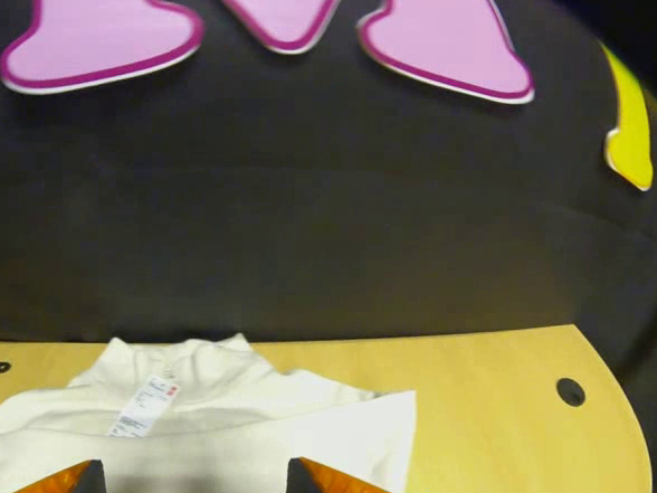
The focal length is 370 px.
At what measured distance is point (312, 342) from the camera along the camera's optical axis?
41.5 centimetres

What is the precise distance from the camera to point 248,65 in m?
0.189

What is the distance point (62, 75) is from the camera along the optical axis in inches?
5.65

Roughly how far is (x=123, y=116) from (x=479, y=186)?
0.281 metres

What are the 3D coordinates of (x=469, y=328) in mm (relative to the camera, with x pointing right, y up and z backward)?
(201, -109, -457)

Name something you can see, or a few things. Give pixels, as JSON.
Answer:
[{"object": "light wooden tabletop", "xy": [501, 438]}]

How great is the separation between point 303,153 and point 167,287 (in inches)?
7.28

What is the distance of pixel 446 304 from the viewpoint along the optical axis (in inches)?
16.03

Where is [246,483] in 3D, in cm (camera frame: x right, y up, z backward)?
(-4.9, -21.0, -22.1)

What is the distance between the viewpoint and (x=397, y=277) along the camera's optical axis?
1.170ft

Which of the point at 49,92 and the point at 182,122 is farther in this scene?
the point at 182,122

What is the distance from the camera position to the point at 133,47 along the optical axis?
0.152 metres

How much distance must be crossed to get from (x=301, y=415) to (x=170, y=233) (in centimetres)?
21.3

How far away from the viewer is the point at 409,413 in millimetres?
296

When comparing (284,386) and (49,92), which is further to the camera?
(284,386)

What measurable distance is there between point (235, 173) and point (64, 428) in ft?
0.992

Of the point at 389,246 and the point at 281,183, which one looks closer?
the point at 281,183

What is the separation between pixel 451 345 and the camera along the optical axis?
443 mm
